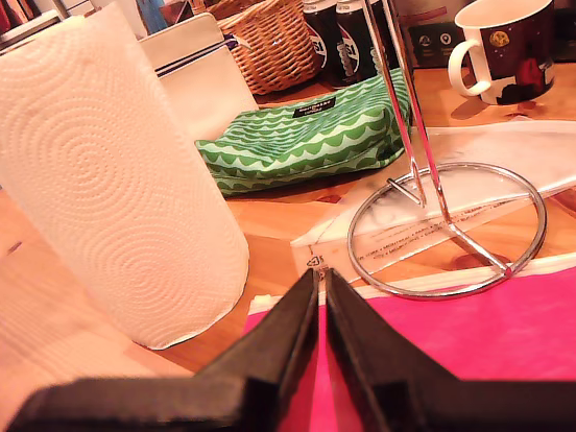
How long is it, the paper towel roll @ 80,139? Tell me briefly. -> I'd guess 21.6 centimeters.
how far apart the paper towel roll @ 80,139 and the wicker basket @ 263,15
Tell me briefly. -> Roughly 38.9 centimeters in a straight line.
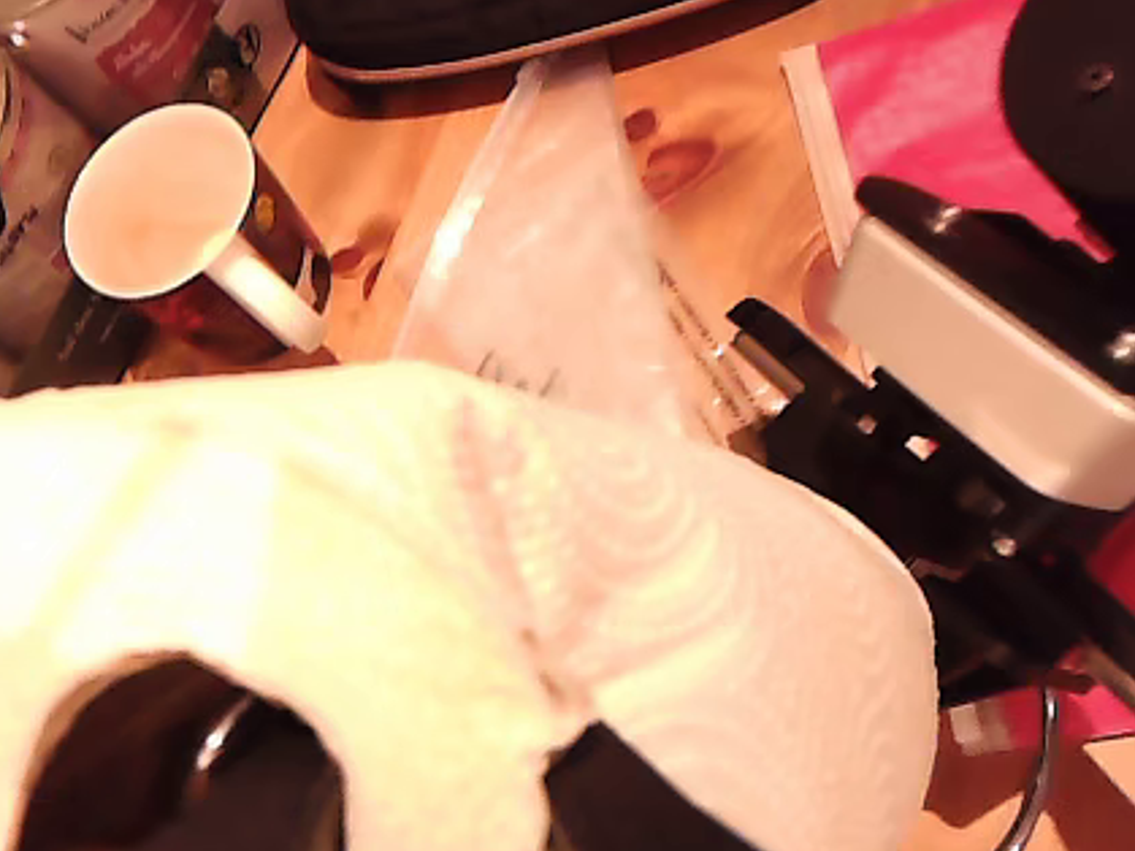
How long is it, the mug @ 180,226? Tell me briefly. -> I'd guess 10.3 centimeters.
how far apart the mug @ 180,226 and the paper towel roll @ 302,502
Tell me briefly. -> Roughly 36.5 centimeters in a straight line.
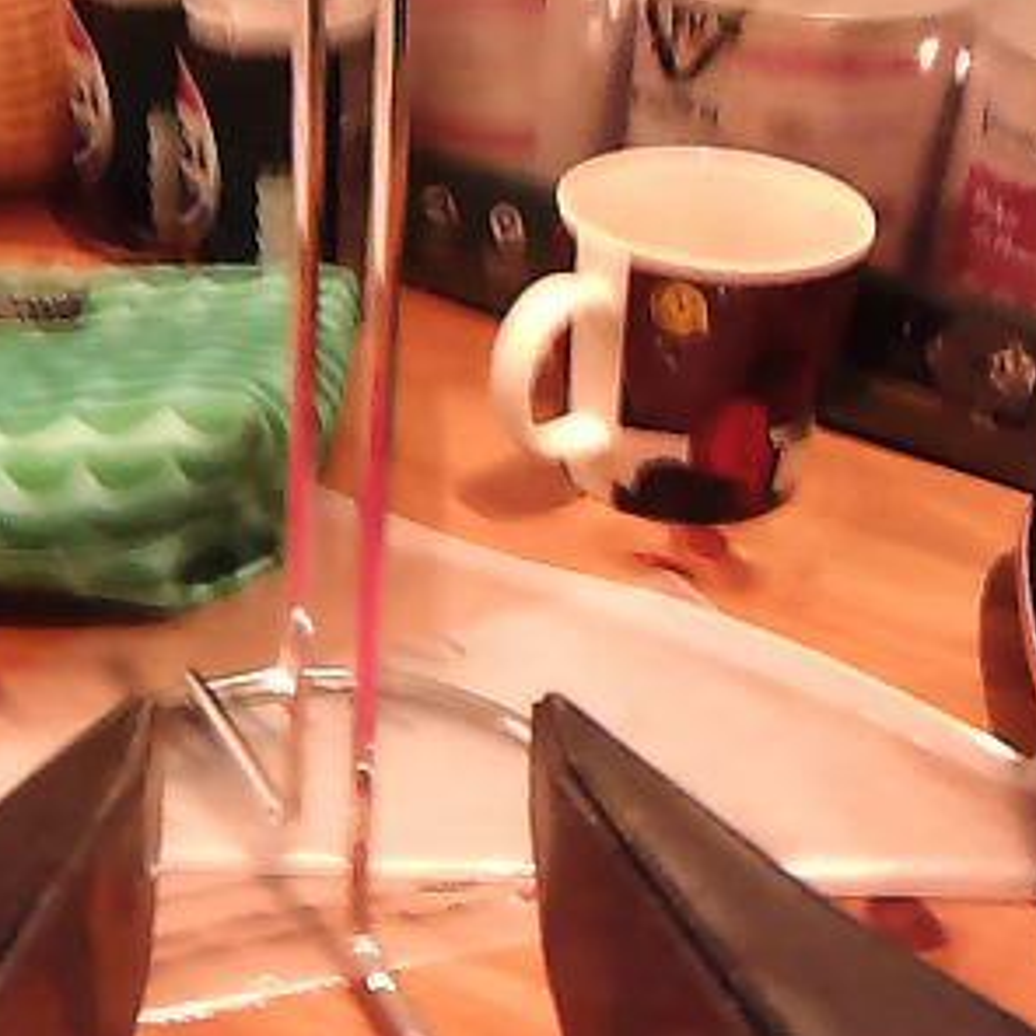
how far apart the mug @ 705,299 and the metallic stand @ 292,684
Tell me briefly. -> Roughly 13.9 centimeters in a straight line.
